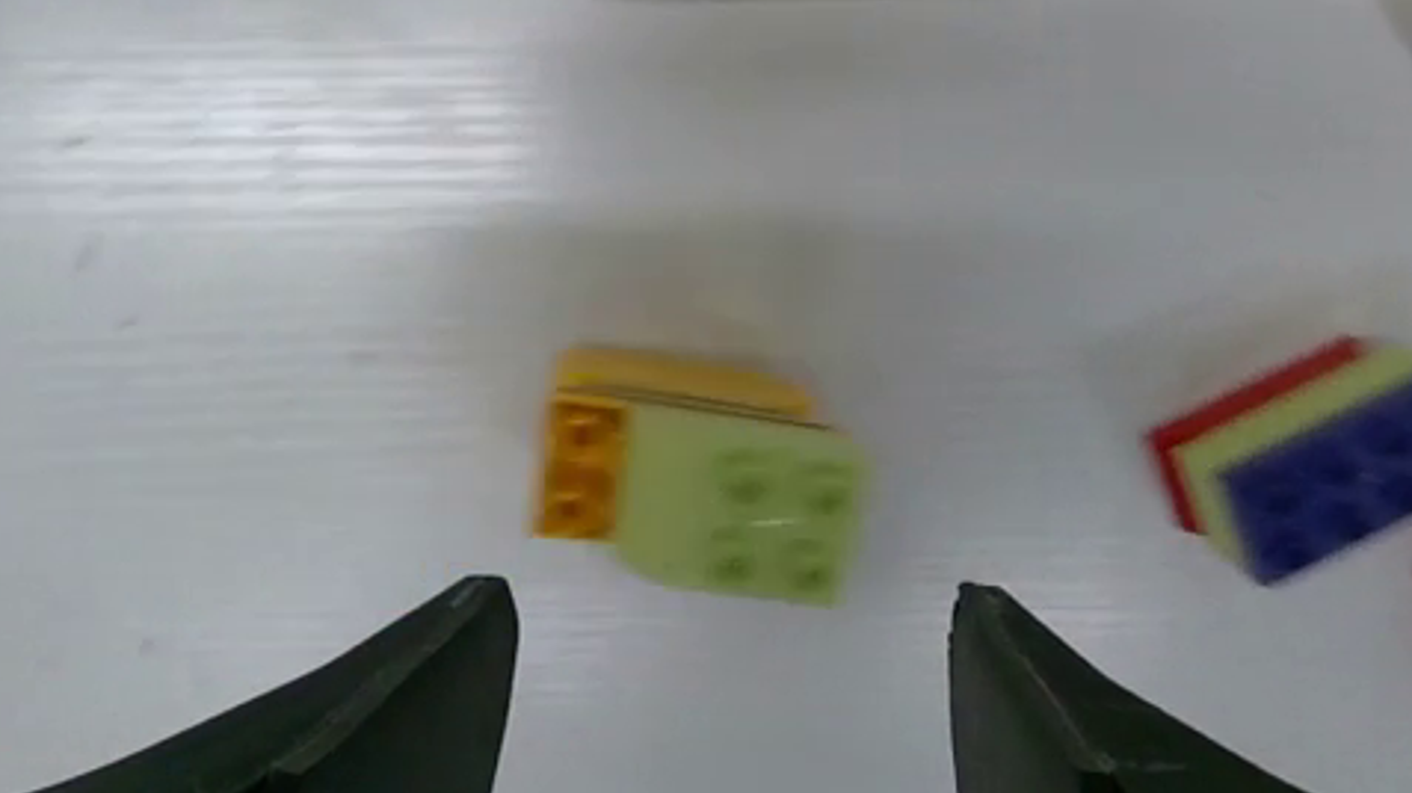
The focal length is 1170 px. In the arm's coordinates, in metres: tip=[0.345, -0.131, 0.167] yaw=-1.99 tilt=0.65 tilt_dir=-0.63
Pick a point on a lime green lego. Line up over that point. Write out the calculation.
Lime green lego: pixel (735, 504)
Going straight down, the gripper lands at: (661, 460)
Gap right in the image ≈ 0.014 m
Gap up in the image ≈ -0.008 m
Image right, in the arm's axes = (cos(yaw), sin(yaw)) = (cos(-1.99), sin(-1.99)) = (-0.407, -0.913)
Image up, in the arm's axes = (-sin(yaw), cos(yaw)) = (0.913, -0.407)
Move = gap right × image right + gap up × image up = 0.014 × (-0.407, -0.913) + (-0.008) × (0.913, -0.407) = (-0.013, -0.010) m
Target = tip + move = (0.345, -0.131) + (-0.013, -0.010) = (0.332, -0.141) m
Length of the move = √((-0.013)² + (-0.010)²) = 0.016 m
Already lined up (within 0.02 m)? 0.016 < 0.02, so yes
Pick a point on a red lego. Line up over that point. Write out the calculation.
Red lego: pixel (1339, 350)
Going straight down, the gripper lands at: (661, 460)
Gap right in the image ≈ 0.187 m
Gap up in the image ≈ 0.010 m
Image right, in the arm's axes = (cos(yaw), sin(yaw)) = (cos(-1.99), sin(-1.99)) = (-0.407, -0.913)
Image up, in the arm's axes = (-sin(yaw), cos(yaw)) = (0.913, -0.407)
Move = gap right × image right + gap up × image up = 0.187 × (-0.407, -0.913) + 0.010 × (0.913, -0.407) = (-0.067, -0.175) m
Target = tip + move = (0.345, -0.131) + (-0.067, -0.175) = (0.278, -0.306) m
Length of the move = √((-0.067)² + (-0.175)²) = 0.187 m
Already lined up (within 0.02 m)? 0.187 ≥ 0.02, so no
